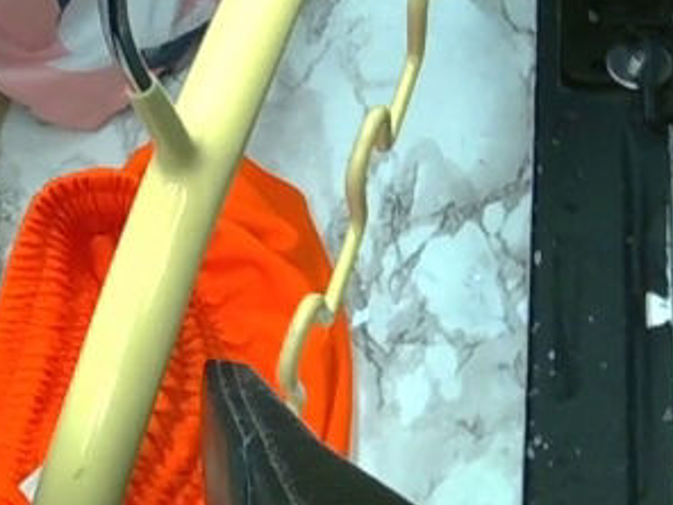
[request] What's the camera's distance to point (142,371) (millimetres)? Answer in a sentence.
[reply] The range from the camera to point (142,371) is 121 mm.
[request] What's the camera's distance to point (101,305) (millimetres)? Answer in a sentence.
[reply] The range from the camera to point (101,305) is 123 mm.
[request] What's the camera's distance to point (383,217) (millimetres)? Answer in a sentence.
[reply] The range from the camera to point (383,217) is 486 mm.
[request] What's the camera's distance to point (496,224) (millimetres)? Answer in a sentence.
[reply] The range from the camera to point (496,224) is 485 mm.
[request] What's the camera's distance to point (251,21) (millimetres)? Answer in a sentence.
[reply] The range from the camera to point (251,21) is 133 mm.
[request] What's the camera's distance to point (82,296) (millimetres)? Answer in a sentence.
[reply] The range from the camera to point (82,296) is 398 mm.
